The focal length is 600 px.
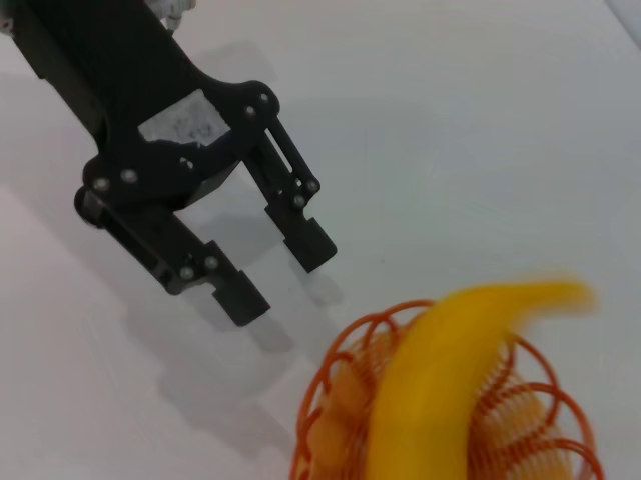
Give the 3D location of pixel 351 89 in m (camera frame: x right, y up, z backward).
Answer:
(0.016, 0.102, -0.408)

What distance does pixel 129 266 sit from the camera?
303 mm

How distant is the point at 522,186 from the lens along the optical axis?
379 millimetres

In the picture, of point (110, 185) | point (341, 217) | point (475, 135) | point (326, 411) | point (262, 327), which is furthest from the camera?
point (475, 135)

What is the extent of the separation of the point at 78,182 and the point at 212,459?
167mm

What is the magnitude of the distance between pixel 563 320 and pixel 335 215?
0.443 feet

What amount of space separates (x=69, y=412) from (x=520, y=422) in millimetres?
193

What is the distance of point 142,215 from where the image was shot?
0.184 m

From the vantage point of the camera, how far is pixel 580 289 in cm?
33.5

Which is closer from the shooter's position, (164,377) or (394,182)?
(164,377)

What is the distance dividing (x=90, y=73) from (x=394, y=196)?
8.35 inches

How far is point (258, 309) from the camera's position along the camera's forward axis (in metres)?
0.209

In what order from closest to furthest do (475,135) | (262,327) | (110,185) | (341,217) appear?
(110,185) → (262,327) → (341,217) → (475,135)

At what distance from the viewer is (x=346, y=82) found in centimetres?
41.1

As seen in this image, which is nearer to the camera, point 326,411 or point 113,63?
point 113,63

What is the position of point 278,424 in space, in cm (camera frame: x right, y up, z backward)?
(-2.1, -8.1, -26.9)

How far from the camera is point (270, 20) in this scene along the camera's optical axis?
43.8 centimetres

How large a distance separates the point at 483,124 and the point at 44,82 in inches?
10.92

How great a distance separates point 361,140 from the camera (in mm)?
381

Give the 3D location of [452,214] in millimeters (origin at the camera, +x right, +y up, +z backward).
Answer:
(73, 16, -357)

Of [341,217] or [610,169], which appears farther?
[610,169]

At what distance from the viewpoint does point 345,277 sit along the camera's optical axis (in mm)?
319

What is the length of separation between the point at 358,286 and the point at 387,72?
180 mm
